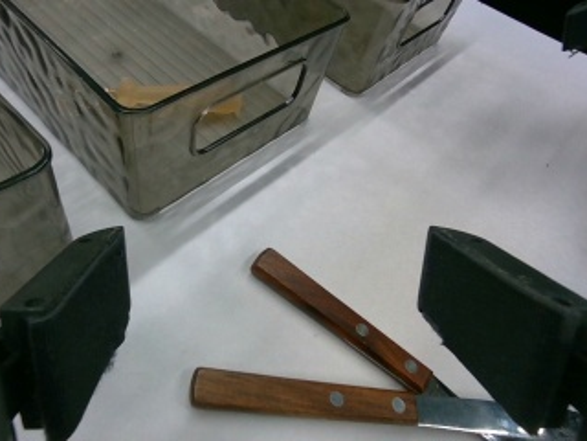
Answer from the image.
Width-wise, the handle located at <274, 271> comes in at 0.6in.
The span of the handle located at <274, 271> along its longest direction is 3.8in.
